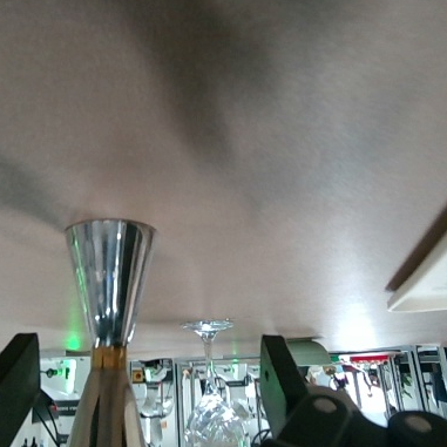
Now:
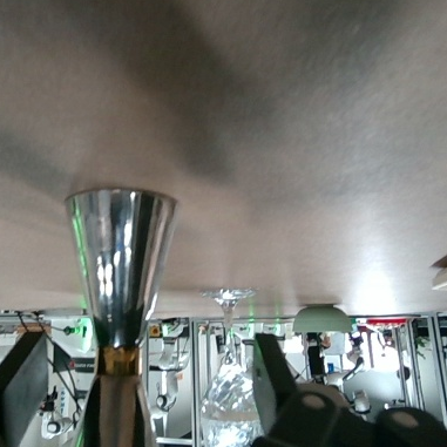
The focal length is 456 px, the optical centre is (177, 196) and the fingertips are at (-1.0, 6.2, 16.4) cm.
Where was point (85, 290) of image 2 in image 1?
[81, 303]
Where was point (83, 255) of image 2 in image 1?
[79, 273]
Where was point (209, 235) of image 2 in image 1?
[186, 259]
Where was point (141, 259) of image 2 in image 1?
[127, 275]
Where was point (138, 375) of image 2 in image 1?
[126, 374]
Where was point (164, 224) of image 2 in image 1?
[145, 249]
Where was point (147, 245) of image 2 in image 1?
[131, 265]
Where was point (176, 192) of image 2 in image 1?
[157, 219]
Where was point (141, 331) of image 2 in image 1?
[126, 336]
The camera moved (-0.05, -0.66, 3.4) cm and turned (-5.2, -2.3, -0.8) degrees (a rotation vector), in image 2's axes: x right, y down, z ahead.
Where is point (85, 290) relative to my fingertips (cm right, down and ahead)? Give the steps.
Same point in image 1: (81, 303)
Lens distortion: small
With the camera's turn undone = (81, 303) rotated by (5.2, 2.3, 0.8) degrees = (100, 258)
Shift in y = 258 - 290 = -32 px
Pixels from centre = 258 - 196 = 62 px
Depth = (focal length * move down - pixels from centre * move ahead) / shift = (456 * (-0.66) - 62 * 3.4) / (-32) = (-300.96 - 210.8) / (-32) = -511.76 / (-32) = 16.0 cm
Right of the camera = (x - centre x) * depth / focal length = (85 - 177) * 16.0 / 456 = -3.2 cm
Down from the camera = (y - centre y) * depth / focal length = (290 - 196) * 16.0 / 456 = 3.3 cm
Offset = (right, down, depth) - fingertips = (-3.2, 3.3, 16.0) - (-1.0, 6.2, 16.4) = (-2.2, -2.9, -0.4) cm
Between the fingers? no
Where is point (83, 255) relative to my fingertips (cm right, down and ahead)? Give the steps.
Same point in image 1: (79, 273)
Lens distortion: small
With the camera's turn undone = (79, 273) rotated by (5.2, 2.3, 0.8) degrees = (98, 229)
Shift in y = 229 - 255 = -26 px
Pixels from centre = 229 - 196 = 33 px
Depth = (focal length * move down - pixels from centre * move ahead) / shift = (456 * (-0.66) - 33 * 3.4) / (-26) = (-300.96 - 112.2) / (-26) = -413.16 / (-26) = 15.9 cm
Right of the camera = (x - centre x) * depth / focal length = (83 - 177) * 15.9 / 456 = -3.3 cm
Down from the camera = (y - centre y) * depth / focal length = (255 - 196) * 15.9 / 456 = 2.1 cm
Offset = (right, down, depth) - fingertips = (-3.3, 2.1, 15.9) - (-1.0, 6.2, 16.4) = (-2.3, -4.1, -0.5) cm
Between the fingers? no
